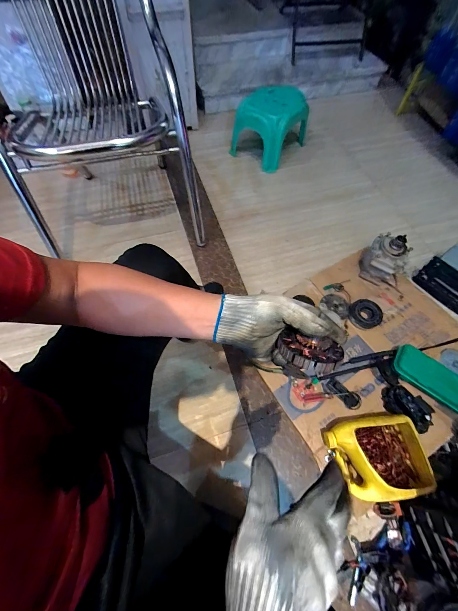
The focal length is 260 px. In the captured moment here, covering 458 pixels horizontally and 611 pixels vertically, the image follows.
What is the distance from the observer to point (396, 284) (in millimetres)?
1023

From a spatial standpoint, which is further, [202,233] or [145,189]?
[145,189]

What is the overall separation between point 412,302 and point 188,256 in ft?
2.864

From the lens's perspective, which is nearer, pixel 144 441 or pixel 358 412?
pixel 144 441

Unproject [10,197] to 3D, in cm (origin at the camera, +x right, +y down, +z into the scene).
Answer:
(-117.5, -57.8, 141.5)

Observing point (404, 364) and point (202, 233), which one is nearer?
point (404, 364)

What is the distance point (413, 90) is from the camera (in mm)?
1694

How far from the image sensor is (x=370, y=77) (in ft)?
6.178

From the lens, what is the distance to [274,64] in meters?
1.774

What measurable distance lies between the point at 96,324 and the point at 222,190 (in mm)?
1068

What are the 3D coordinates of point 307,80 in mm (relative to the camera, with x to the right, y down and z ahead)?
(519, -1491, 1744)

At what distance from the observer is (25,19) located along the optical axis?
31.32 inches

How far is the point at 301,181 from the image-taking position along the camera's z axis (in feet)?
4.247

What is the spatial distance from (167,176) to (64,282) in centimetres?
112.5

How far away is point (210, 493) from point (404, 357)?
0.673m

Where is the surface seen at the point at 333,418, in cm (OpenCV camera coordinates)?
(30.5, 33.0, 76.7)

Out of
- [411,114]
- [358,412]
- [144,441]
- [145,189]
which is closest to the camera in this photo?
[144,441]

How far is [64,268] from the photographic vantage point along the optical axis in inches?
13.13

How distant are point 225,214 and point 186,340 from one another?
1.959ft

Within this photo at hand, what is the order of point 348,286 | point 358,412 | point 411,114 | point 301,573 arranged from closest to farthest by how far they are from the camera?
1. point 301,573
2. point 358,412
3. point 348,286
4. point 411,114

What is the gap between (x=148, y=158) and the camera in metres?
1.252

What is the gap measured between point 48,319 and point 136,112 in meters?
0.844

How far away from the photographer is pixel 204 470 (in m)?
0.714
